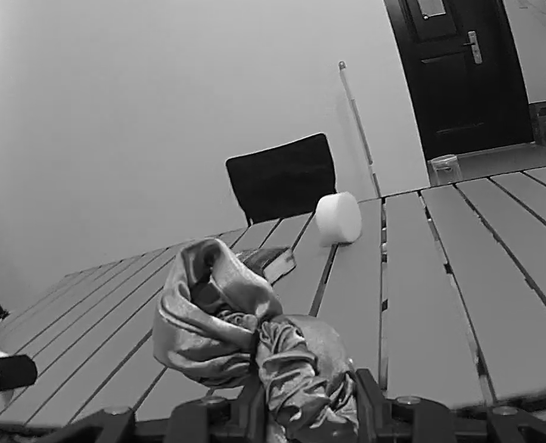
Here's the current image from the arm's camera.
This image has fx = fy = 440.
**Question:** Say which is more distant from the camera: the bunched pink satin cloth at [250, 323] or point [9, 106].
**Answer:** Point [9, 106]

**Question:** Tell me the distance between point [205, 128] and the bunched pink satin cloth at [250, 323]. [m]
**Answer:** Roughly 1.901 meters

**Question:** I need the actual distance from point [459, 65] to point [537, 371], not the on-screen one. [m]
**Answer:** Roughly 4.040 meters

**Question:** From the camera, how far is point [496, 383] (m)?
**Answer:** Roughly 0.200 meters

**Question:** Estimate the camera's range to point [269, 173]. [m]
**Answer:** Roughly 1.457 meters

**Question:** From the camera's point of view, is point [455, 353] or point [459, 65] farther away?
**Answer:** Point [459, 65]

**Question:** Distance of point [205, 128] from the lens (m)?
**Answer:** Roughly 1.968 meters

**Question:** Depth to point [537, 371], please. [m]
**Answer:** Roughly 0.196 meters

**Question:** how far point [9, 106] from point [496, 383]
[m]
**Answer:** Roughly 2.722 meters

